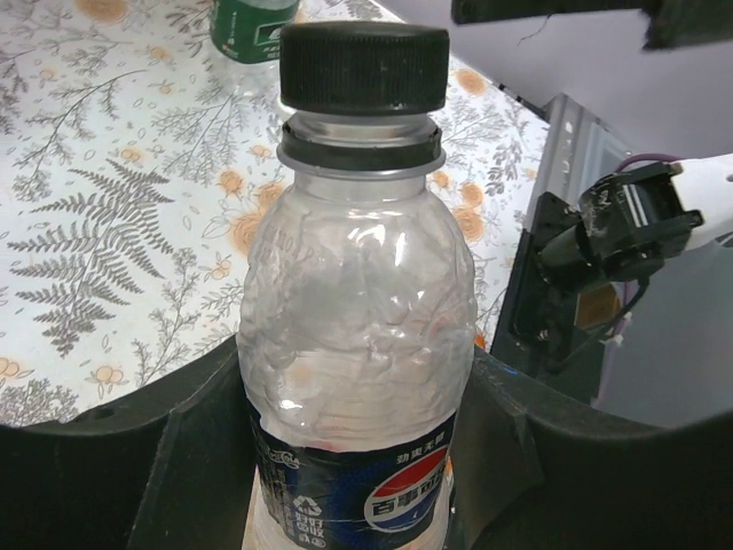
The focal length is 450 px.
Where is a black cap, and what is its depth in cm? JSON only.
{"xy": [341, 68], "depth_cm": 6.8}
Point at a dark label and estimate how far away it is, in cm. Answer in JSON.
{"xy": [337, 501], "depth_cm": 9.4}
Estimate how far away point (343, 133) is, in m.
0.075
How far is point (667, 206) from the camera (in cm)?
35.7
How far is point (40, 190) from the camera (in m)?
0.327
